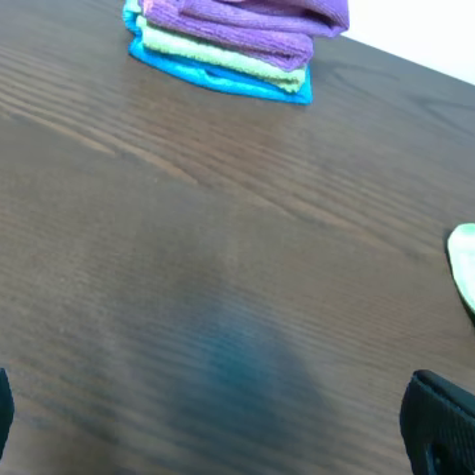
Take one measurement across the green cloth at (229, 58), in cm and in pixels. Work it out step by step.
True span ~ 15.0 cm
Endpoints: (141, 31), (304, 82)
Span in the image = sqrt((304 - 141)**2 + (82 - 31)**2) = 171 px
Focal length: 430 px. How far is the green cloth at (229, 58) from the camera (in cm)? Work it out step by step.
Depth = focal length * true span / span in the image = 430 * 15.0 / 171 = 37.7 cm
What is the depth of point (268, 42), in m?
0.35
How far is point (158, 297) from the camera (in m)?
0.24
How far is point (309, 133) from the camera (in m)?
0.38
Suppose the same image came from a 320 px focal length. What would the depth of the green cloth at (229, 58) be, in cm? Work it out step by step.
Depth = focal length * true span / span in the image = 320 * 15.0 / 171 = 28.1 cm
